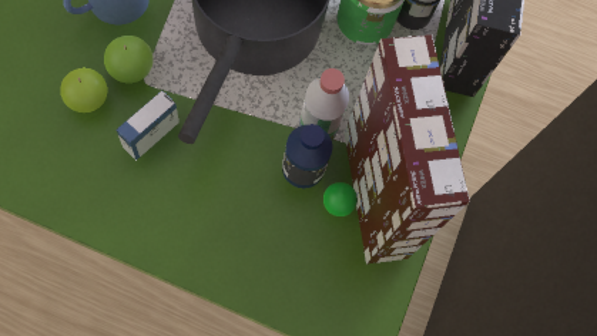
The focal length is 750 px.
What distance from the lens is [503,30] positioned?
3.069ft

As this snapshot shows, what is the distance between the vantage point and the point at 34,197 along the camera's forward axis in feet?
3.356

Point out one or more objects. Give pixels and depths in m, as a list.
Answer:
- pot (255, 2): 1.139 m
- box (403, 151): 0.772 m

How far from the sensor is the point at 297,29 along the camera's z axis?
113.1 cm

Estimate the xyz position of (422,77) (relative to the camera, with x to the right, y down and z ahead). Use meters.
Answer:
(0.134, -0.098, 0.800)

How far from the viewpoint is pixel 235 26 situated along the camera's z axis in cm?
112.3

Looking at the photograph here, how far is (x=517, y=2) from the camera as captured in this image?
95.0 cm

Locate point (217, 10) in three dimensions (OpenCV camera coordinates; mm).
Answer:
(-124, -240, 1129)

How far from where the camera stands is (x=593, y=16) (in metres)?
2.206

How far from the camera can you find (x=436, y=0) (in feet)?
3.531

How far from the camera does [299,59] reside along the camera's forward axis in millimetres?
1100
